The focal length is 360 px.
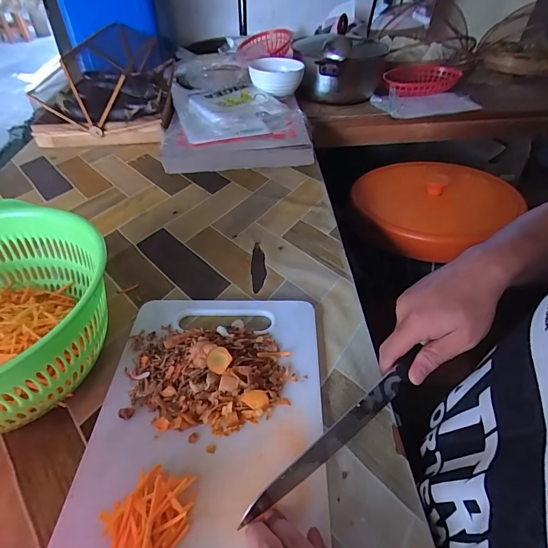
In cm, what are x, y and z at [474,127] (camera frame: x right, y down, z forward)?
(51.1, -37.4, 92.6)

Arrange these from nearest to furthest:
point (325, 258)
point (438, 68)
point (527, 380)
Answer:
point (527, 380)
point (325, 258)
point (438, 68)

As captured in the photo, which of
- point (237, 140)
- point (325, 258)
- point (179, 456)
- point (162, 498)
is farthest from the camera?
point (237, 140)

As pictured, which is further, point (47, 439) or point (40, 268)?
point (40, 268)

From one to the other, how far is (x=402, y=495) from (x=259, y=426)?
0.125m

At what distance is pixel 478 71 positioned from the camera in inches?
44.07

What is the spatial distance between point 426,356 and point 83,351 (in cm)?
28.9

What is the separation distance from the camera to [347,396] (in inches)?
13.58

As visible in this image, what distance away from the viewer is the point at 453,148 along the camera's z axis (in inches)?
44.04

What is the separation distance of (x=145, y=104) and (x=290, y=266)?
0.594 meters

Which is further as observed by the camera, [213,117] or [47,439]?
[213,117]

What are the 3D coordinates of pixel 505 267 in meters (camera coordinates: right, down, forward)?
(0.197, -0.006, 0.309)

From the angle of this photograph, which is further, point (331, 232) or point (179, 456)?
point (331, 232)

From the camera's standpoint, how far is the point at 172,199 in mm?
609

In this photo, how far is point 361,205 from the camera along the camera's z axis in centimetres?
75.8

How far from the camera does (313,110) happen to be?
34.38 inches

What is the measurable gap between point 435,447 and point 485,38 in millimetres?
1266

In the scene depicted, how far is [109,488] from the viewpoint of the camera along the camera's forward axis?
11.11 inches

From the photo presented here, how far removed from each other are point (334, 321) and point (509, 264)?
0.177 m

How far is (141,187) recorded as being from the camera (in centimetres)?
62.5

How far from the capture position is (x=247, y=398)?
32.4 cm

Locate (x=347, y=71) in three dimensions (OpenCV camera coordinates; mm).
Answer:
(167, -463, 832)

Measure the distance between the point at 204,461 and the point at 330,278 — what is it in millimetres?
255
